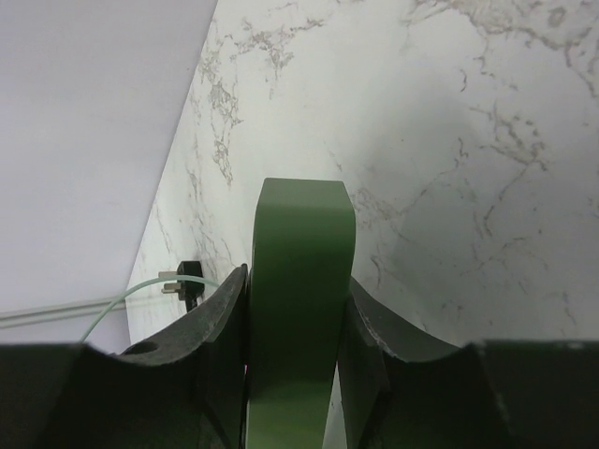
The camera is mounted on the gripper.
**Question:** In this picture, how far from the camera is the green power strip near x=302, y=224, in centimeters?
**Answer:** Maybe 10.2 centimeters.

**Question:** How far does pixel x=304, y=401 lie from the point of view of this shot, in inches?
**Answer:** 4.9 inches, roughly.

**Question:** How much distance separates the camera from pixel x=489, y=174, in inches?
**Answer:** That's 4.4 inches.

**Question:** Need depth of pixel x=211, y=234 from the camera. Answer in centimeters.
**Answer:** About 33.3 centimeters.

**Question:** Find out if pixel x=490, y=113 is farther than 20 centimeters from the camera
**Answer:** no

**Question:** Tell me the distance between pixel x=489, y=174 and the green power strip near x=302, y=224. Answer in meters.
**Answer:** That's roughly 0.061 meters.

